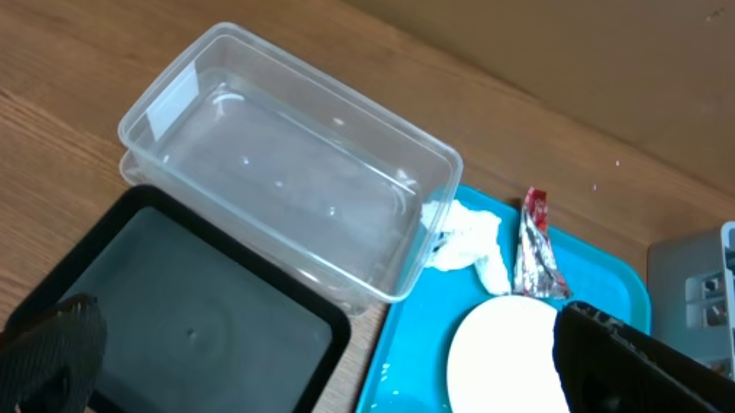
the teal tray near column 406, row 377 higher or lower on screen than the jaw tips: Lower
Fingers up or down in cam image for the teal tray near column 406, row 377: Down
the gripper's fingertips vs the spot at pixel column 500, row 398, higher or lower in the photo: Higher
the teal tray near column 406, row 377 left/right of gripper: Right
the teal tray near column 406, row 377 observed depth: 488 millimetres
